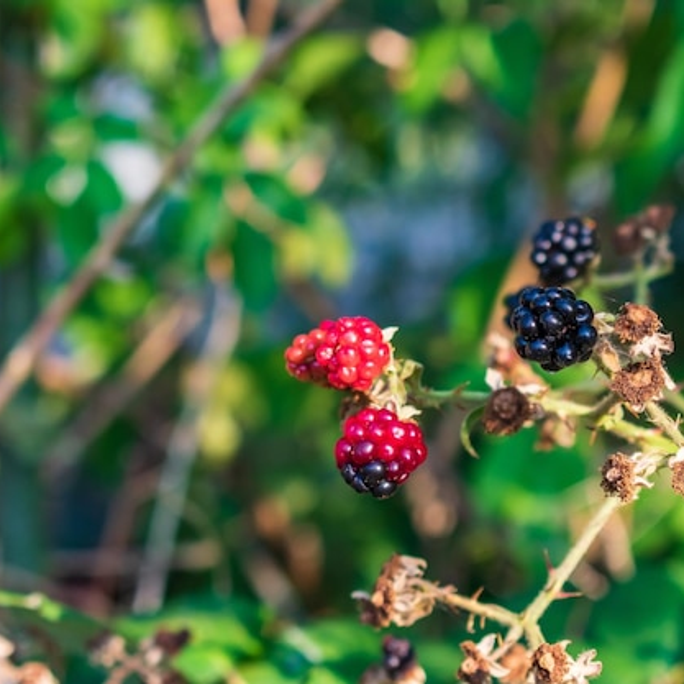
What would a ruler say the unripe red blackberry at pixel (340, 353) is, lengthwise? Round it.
I'd put the unripe red blackberry at pixel (340, 353) at 2 centimeters.
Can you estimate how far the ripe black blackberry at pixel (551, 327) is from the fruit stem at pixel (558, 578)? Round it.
It's about 5 centimeters.
